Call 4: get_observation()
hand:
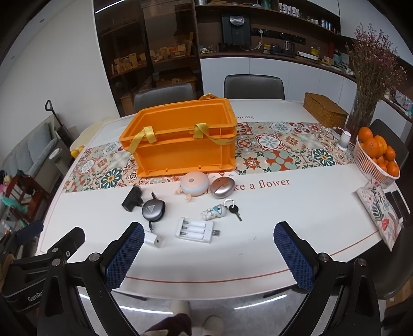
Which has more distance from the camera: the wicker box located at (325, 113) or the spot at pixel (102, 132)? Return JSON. {"result": "spot at pixel (102, 132)"}
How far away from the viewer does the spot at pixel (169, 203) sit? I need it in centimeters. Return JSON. {"result_cm": 38.4}
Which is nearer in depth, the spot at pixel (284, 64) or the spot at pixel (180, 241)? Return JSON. {"result": "spot at pixel (180, 241)"}
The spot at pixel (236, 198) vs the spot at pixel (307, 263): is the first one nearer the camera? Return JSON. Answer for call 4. {"result": false}
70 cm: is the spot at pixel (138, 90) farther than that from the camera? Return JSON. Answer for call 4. {"result": true}
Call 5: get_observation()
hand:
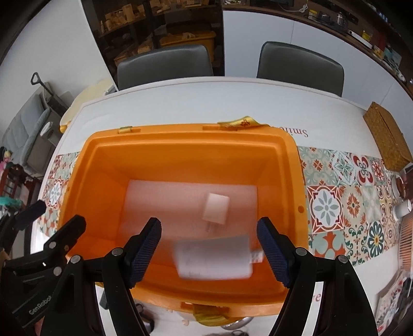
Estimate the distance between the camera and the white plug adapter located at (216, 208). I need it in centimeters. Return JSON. {"result_cm": 24.7}
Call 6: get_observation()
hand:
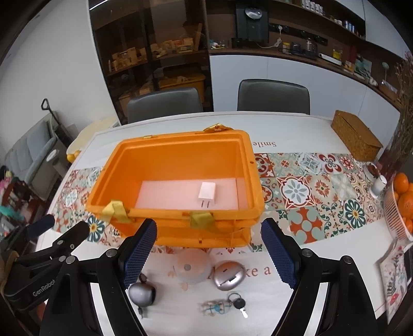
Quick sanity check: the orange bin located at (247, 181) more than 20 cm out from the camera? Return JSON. {"result": true}
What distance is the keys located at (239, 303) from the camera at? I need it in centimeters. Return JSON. {"result_cm": 22.1}
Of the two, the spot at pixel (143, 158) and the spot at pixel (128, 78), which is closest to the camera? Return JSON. {"result": "spot at pixel (143, 158)"}
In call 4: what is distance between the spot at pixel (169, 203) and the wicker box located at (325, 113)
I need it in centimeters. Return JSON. {"result_cm": 76.0}
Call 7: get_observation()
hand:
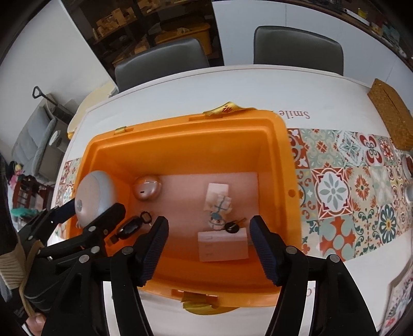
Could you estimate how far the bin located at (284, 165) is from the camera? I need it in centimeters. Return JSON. {"result_cm": 13.5}
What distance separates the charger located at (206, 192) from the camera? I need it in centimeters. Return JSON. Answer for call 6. {"result_cm": 35.3}
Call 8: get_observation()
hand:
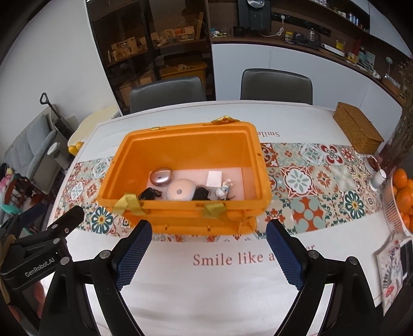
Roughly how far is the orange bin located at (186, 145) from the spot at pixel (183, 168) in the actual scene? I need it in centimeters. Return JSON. {"result_cm": 8.5}
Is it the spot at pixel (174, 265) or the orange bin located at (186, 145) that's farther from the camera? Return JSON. {"result": "orange bin located at (186, 145)"}
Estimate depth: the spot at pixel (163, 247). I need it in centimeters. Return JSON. {"result_cm": 32.1}
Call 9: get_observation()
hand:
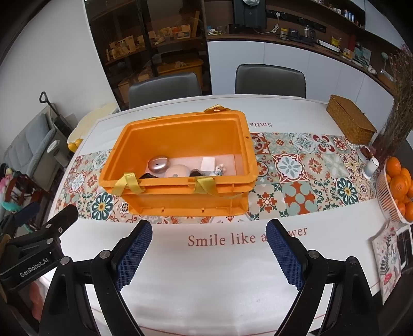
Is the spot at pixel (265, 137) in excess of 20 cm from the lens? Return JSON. {"result": true}
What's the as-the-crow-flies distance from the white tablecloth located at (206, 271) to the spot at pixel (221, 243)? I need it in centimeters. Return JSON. {"result_cm": 6.9}
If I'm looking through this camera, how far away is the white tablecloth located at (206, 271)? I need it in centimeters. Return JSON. {"result_cm": 28.6}
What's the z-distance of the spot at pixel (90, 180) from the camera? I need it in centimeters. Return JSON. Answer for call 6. {"result_cm": 46.8}
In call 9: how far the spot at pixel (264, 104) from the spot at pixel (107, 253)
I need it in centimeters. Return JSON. {"result_cm": 71.6}
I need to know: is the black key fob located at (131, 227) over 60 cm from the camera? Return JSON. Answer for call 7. {"result": false}
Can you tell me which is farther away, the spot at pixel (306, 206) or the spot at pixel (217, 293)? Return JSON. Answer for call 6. {"result": "spot at pixel (306, 206)"}
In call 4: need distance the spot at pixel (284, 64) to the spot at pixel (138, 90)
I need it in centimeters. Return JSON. {"result_cm": 137.8}
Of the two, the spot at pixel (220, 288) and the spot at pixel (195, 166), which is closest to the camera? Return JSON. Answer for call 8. {"result": "spot at pixel (220, 288)"}
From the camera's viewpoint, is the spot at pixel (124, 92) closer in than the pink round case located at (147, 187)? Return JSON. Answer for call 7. {"result": false}
